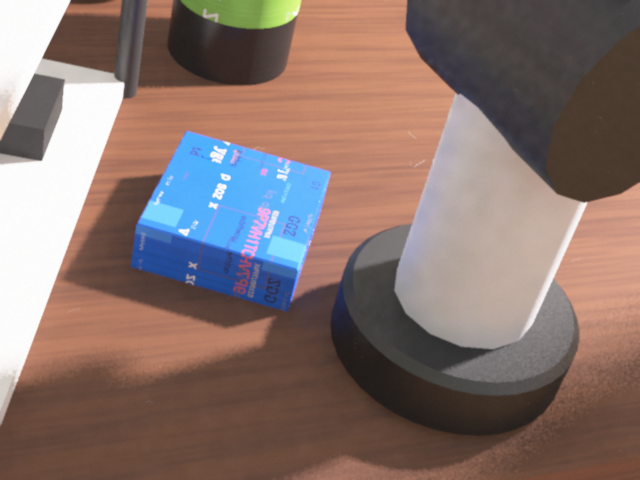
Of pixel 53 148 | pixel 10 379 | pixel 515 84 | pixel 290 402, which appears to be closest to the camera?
pixel 515 84

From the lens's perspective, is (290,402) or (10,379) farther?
(290,402)

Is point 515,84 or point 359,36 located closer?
point 515,84

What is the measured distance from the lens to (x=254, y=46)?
68.1 centimetres

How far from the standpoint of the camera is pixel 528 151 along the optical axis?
420 mm

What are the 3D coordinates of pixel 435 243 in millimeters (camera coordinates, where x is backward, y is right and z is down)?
(-491, 49, 1)

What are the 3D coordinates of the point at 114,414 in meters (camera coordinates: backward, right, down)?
(-0.487, -0.087, 0.074)

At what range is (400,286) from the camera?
52.3cm

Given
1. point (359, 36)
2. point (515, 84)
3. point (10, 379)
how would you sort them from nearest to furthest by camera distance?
point (515, 84) → point (10, 379) → point (359, 36)

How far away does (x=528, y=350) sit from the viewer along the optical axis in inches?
20.36

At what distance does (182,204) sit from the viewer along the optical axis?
0.556 meters

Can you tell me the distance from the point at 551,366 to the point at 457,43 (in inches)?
6.28

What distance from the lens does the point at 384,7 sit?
810 millimetres

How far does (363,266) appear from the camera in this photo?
53.8 centimetres

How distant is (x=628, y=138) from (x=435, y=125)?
0.284m

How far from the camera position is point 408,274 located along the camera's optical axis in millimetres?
515

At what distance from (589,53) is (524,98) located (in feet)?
0.096

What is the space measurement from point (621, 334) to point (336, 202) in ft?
0.543

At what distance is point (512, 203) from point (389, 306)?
8.8 centimetres

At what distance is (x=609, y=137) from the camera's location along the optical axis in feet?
1.383

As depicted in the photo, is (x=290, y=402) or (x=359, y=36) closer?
(x=290, y=402)

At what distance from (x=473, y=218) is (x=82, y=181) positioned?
0.215m

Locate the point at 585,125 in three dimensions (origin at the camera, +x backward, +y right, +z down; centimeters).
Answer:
(-40.9, 9.4, -4.1)
